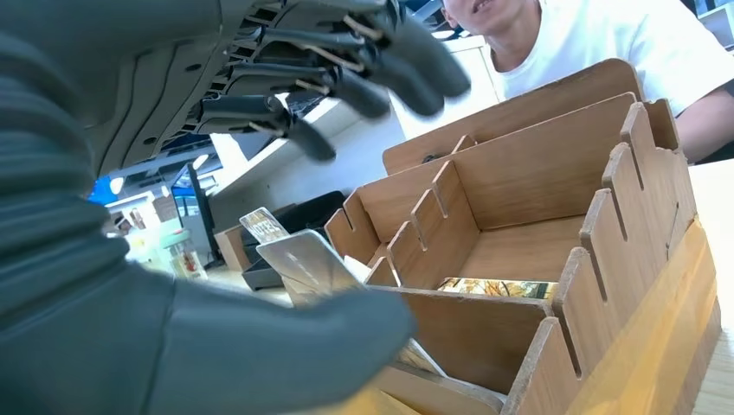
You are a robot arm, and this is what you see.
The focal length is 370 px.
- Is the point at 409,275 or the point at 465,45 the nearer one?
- the point at 409,275
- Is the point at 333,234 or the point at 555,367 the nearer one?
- the point at 555,367
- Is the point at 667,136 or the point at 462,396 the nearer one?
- the point at 462,396
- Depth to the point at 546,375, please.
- approx. 8.8 centimeters
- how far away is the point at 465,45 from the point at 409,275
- approx. 39.4 centimeters
